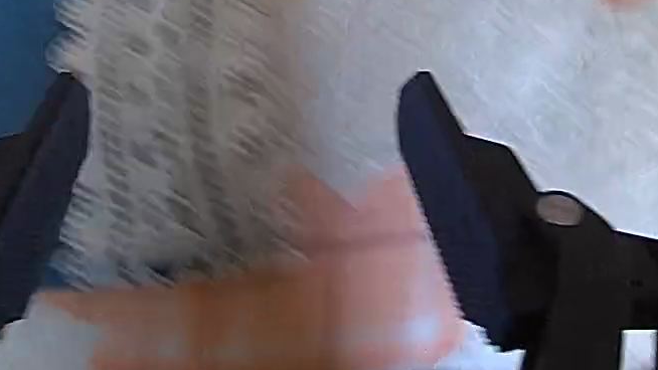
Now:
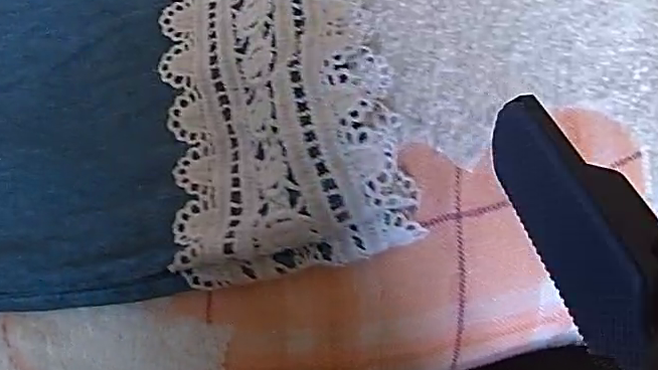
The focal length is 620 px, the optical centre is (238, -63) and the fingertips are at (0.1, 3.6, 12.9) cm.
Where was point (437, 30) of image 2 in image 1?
[339, 58]
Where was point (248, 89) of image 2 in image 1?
[139, 91]
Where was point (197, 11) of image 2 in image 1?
[94, 0]
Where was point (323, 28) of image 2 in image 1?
[223, 40]
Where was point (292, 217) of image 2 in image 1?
[172, 227]
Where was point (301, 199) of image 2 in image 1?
[183, 211]
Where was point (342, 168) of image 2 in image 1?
[227, 184]
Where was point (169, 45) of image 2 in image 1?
[60, 31]
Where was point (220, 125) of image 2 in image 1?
[107, 123]
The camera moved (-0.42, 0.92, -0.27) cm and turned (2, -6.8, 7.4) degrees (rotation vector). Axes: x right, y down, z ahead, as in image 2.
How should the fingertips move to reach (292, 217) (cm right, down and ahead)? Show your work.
Match in image 1: (172, 227)
Lens distortion: too large to triangulate
Depth: about 14.7 cm
Right of the camera: about 1.4 cm
Down from the camera: about 7.2 cm
From the fingertips = (right, down, depth) - fingertips = (1.4, 7.2, 14.7) - (0.1, 3.6, 12.9) = (1.3, 3.6, 1.8) cm
Would the fingertips close on that exact spot? no
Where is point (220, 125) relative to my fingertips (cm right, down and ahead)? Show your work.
Match in image 1: (107, 123)
Lens distortion: too large to triangulate
Depth: about 18.4 cm
Right of the camera: about -0.5 cm
Down from the camera: about 5.8 cm
From the fingertips = (right, down, depth) - fingertips = (-0.5, 5.8, 18.4) - (0.1, 3.6, 12.9) = (-0.6, 2.2, 5.5) cm
Would the fingertips close on that exact spot? no
